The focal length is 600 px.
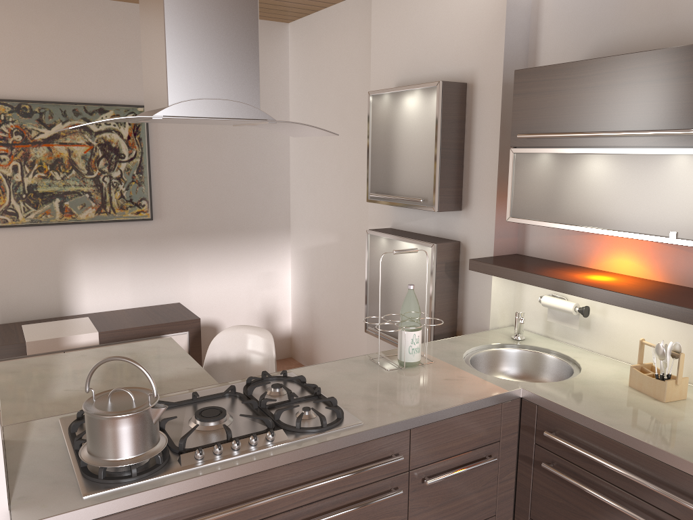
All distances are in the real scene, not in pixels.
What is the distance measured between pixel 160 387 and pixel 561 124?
188cm

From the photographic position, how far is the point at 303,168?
15.2 feet

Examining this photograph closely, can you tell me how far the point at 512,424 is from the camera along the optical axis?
214cm

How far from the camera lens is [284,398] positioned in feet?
6.58

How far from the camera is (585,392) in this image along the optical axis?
210 centimetres

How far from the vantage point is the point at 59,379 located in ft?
8.42

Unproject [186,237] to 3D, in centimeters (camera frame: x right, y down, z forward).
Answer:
(-120, -17, 448)

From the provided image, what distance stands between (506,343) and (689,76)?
128cm

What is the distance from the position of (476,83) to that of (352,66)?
4.46ft

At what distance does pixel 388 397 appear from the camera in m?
2.04

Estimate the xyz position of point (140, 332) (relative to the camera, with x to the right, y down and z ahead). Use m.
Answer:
(-1.33, 0.47, 3.88)

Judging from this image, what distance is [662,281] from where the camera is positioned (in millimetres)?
2235

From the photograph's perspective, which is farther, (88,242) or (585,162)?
(88,242)

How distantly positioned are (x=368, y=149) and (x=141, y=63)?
6.26 feet

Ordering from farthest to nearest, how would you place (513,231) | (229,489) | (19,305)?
(19,305)
(513,231)
(229,489)

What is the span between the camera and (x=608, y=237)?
2.41 m

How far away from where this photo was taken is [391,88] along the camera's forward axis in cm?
305

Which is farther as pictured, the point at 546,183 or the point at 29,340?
the point at 29,340

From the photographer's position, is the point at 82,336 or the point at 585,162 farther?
the point at 82,336

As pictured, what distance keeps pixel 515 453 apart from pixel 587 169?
1048 millimetres

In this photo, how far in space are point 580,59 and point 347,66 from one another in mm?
1846

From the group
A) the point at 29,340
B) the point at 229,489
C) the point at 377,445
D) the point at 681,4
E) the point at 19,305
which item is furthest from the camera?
the point at 19,305

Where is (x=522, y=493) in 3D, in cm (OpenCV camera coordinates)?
(64, 84, 217)
